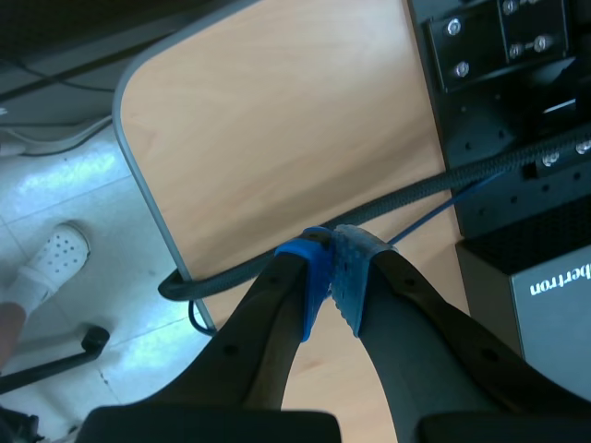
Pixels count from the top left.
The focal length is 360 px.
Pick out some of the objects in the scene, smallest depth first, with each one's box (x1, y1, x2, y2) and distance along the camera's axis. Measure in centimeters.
gray metal box: [456, 198, 591, 400]; 25.7 cm
black perforated metal plate: [409, 0, 591, 238]; 29.4 cm
white sock: [0, 272, 51, 317]; 98.3 cm

